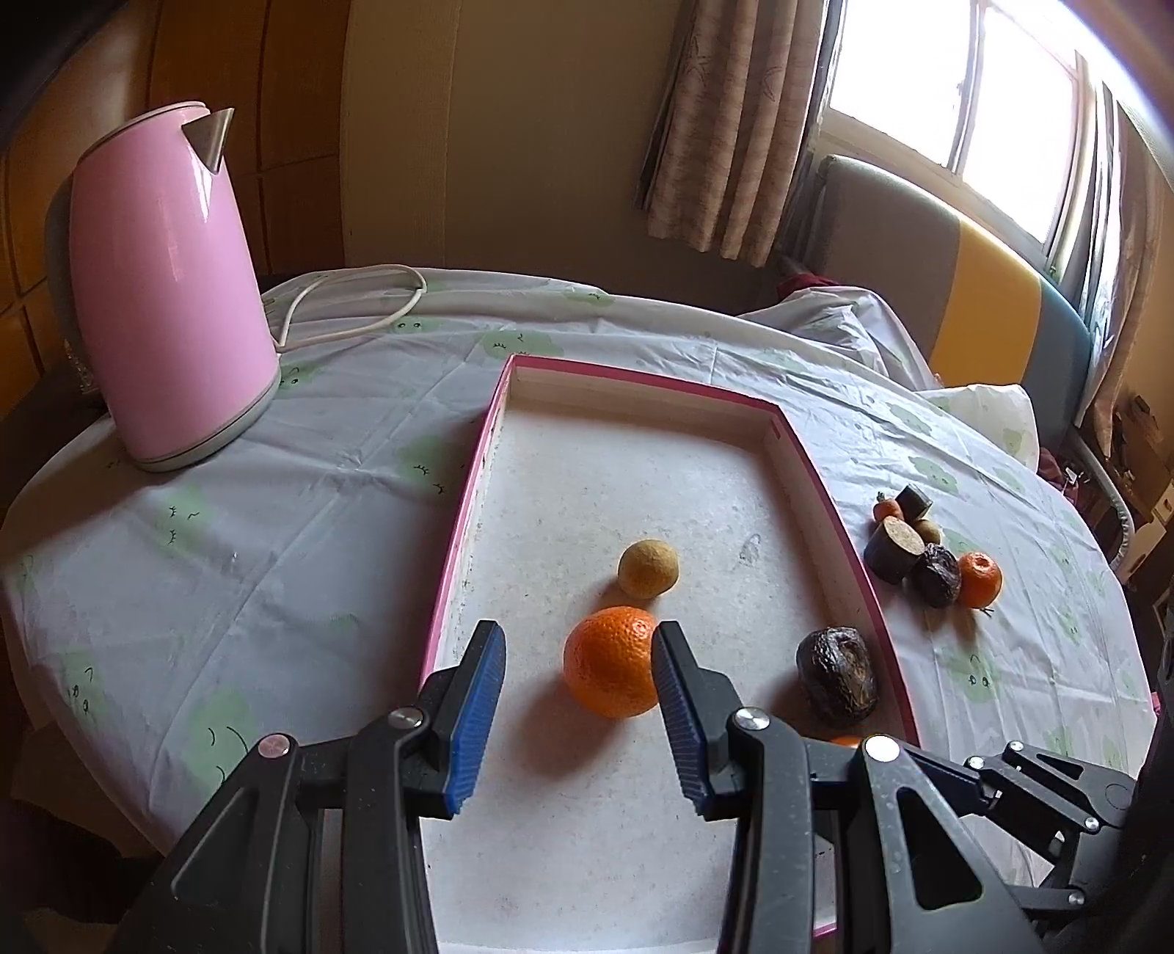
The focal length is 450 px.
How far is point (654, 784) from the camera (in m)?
0.14
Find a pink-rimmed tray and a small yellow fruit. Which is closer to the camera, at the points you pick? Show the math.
Pink-rimmed tray: at (577, 846), depth: about 12.0 cm
Small yellow fruit: at (650, 568), depth: about 18.1 cm
Compare the depths: 12.0 < 18.1
Closer: pink-rimmed tray
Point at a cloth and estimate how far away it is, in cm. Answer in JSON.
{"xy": [254, 591], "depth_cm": 16.9}
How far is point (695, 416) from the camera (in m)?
0.29
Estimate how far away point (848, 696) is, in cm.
14.2
